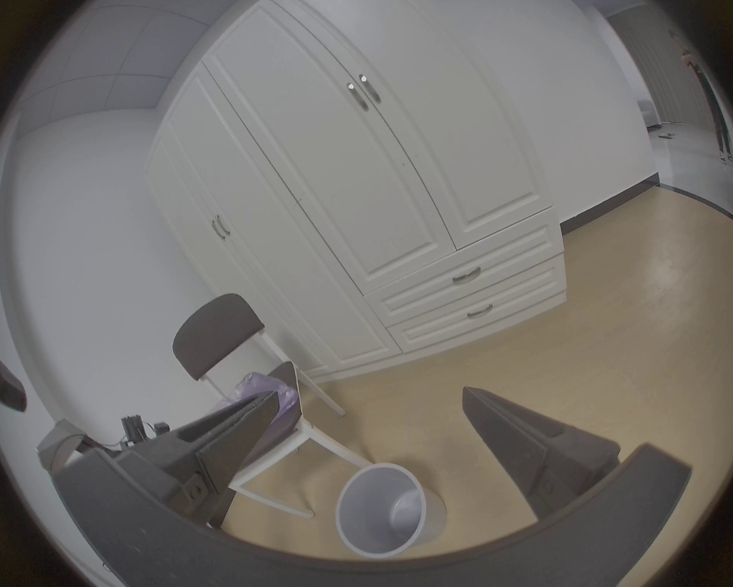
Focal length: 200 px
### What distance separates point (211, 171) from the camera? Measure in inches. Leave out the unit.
25.3

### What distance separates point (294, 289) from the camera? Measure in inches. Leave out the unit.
34.3

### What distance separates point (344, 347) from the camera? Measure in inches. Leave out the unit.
39.3

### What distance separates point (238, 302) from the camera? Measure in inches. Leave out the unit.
26.5

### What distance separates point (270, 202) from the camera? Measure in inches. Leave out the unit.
26.9

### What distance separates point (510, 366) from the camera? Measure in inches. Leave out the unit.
25.0

